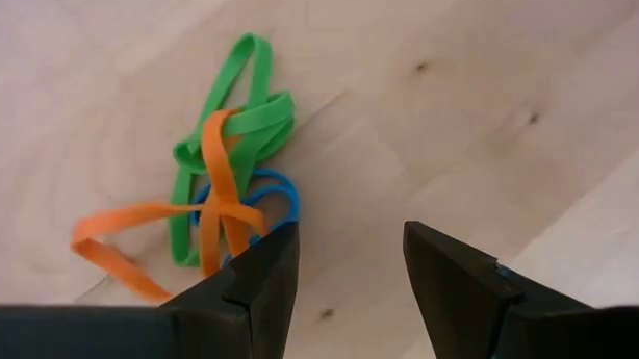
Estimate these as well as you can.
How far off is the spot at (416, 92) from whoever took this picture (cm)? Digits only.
12.5

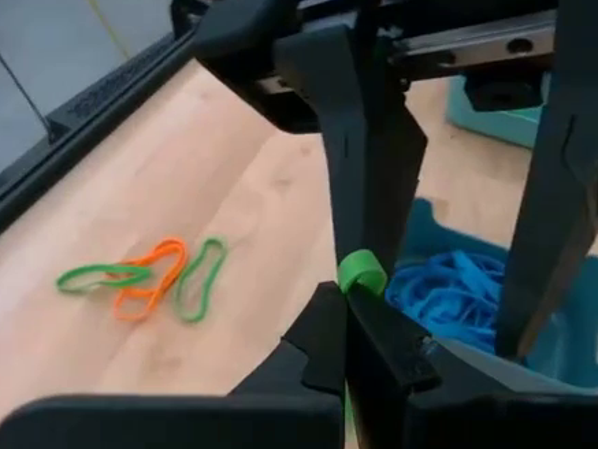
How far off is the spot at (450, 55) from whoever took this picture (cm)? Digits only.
12.6

